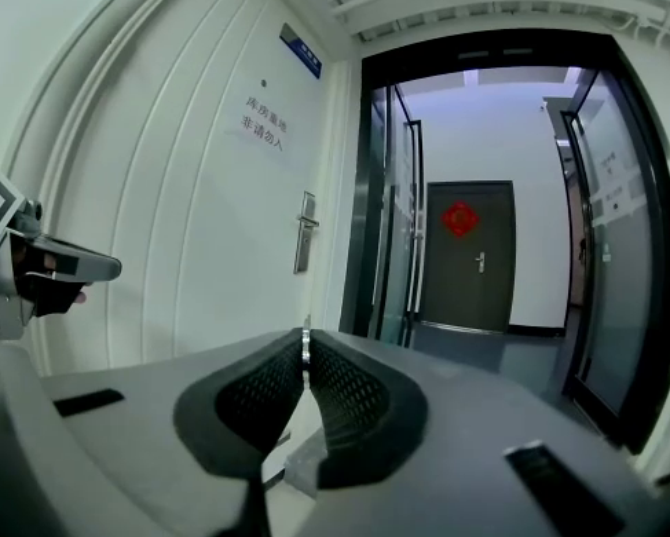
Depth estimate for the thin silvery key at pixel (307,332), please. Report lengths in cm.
10.8 cm

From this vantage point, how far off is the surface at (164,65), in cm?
23.9 cm

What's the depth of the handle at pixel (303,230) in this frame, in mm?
791 mm

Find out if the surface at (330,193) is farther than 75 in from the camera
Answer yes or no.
no

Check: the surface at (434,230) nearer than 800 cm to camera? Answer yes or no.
yes

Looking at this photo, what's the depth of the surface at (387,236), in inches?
45.9 in

